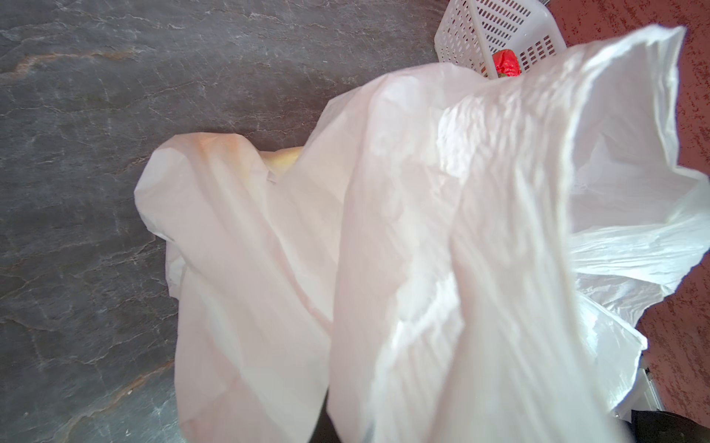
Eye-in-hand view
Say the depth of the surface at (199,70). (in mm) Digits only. 269
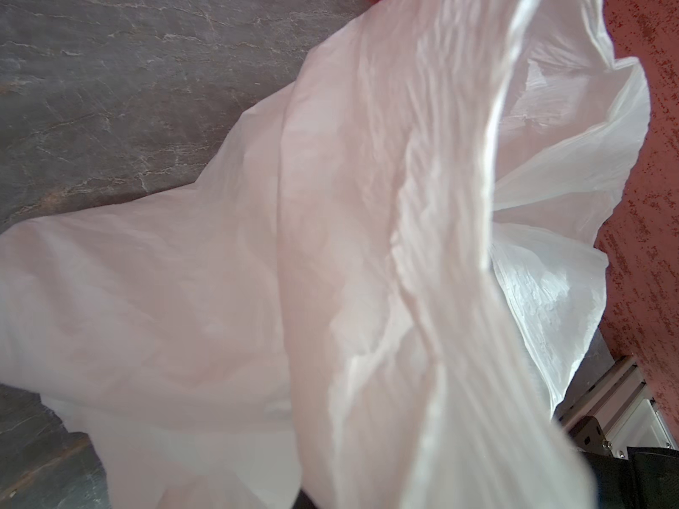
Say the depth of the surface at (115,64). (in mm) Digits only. 282
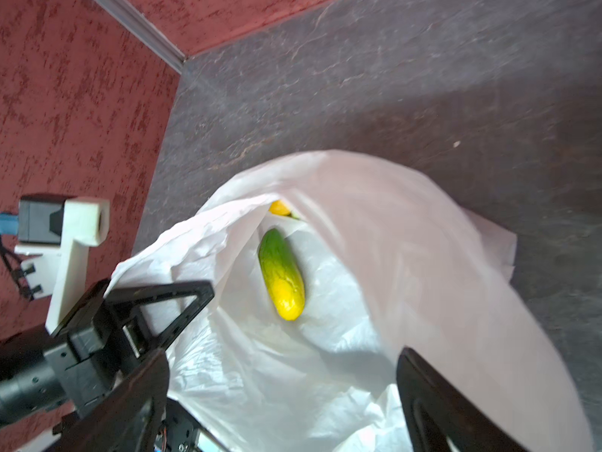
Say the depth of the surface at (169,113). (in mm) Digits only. 719
